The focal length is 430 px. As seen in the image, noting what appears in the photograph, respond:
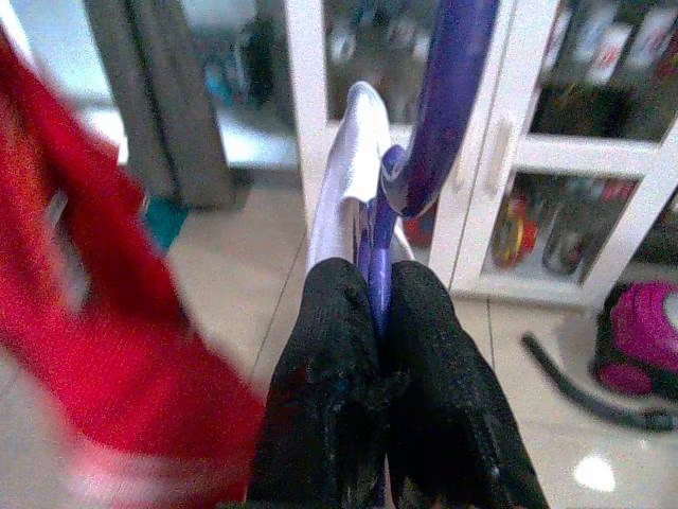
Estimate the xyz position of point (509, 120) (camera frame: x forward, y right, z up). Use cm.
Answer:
(74.1, 30.3, 23.5)

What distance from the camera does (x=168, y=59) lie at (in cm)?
100.7

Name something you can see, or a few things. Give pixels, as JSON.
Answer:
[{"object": "purple hanger", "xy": [440, 95]}]

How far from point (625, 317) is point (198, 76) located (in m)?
1.131

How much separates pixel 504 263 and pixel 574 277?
0.519 feet

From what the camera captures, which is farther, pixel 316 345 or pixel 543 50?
pixel 543 50

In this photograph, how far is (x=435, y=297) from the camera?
3.04 inches

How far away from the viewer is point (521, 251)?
98.0cm

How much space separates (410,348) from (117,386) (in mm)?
116

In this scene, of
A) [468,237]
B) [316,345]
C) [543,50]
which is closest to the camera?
[316,345]

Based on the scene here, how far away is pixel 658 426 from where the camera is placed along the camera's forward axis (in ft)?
2.747

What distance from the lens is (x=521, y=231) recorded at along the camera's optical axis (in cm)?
94.4

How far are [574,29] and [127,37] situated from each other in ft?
3.041

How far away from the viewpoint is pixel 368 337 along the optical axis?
70 millimetres

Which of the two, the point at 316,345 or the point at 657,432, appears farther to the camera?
the point at 657,432

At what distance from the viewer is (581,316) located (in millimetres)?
1077

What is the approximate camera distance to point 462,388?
0.059 metres

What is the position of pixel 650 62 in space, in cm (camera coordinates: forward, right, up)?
(67.5, 50.7, 31.0)
